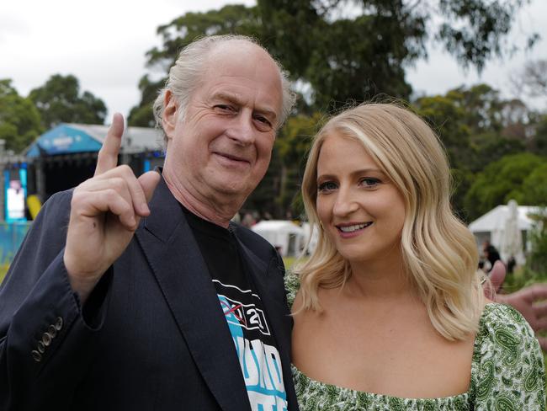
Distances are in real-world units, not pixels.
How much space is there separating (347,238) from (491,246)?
1182cm

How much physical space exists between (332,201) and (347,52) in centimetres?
668

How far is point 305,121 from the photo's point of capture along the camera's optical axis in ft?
85.0

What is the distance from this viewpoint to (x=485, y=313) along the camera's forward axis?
2.37 metres

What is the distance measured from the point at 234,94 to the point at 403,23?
268 inches

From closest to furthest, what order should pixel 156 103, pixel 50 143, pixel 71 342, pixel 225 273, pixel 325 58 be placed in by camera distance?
pixel 71 342, pixel 225 273, pixel 156 103, pixel 325 58, pixel 50 143

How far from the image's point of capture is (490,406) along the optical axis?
7.11 feet

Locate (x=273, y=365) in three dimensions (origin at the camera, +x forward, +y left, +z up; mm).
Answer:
(2189, 1, -544)

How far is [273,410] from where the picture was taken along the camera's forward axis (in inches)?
80.6

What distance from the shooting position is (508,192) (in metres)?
31.1

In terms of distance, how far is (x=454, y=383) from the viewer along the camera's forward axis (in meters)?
2.27

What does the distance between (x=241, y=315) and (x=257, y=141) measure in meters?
0.67

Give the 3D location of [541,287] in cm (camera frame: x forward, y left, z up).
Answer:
(245, -102, -31)

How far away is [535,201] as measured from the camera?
9.21 meters

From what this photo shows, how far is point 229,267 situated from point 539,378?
1137 mm

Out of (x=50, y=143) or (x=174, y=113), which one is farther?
(x=50, y=143)

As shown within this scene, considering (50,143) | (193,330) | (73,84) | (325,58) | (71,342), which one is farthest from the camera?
(73,84)

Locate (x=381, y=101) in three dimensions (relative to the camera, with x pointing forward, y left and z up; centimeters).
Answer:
(331, -55, 53)

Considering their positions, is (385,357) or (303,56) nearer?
(385,357)

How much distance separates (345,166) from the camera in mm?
2482

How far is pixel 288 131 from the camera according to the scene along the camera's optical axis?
3081cm

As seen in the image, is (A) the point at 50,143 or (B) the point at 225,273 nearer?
(B) the point at 225,273

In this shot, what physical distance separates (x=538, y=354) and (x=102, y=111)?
7353 centimetres
